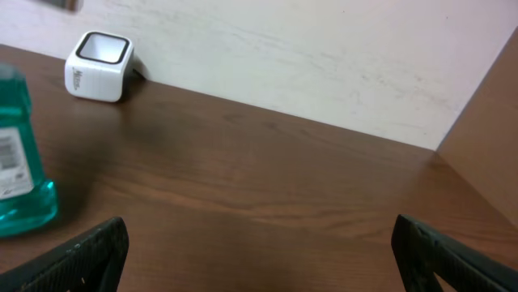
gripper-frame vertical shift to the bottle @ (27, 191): Down 5.7 centimetres.
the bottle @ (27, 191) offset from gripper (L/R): Left 19.6 centimetres.
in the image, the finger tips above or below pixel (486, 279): Above.
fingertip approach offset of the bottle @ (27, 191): 11.3 centimetres.
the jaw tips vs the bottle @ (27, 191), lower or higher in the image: Lower.
